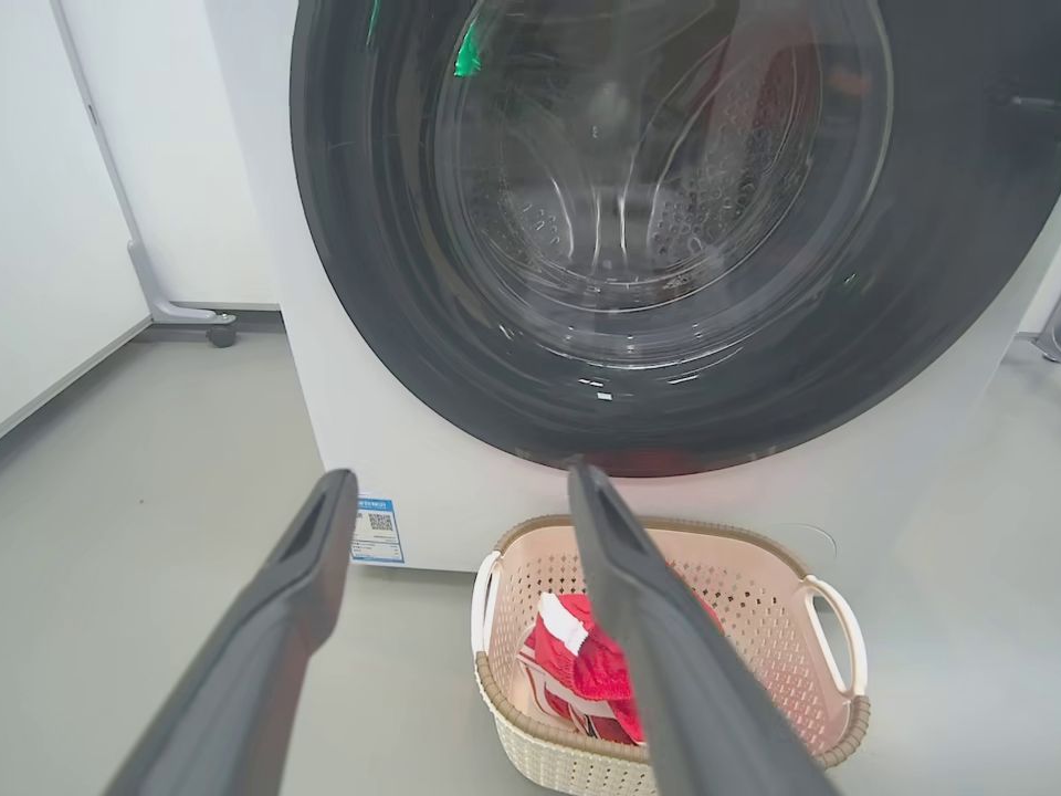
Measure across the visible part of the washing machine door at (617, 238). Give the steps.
Actual size: about 42.7 cm
Opposite edges: (313, 238), (1035, 238)
Apparent size = 1035 - 313 = 722 px
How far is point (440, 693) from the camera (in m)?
0.497
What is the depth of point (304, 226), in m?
0.399
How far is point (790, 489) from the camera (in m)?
0.458
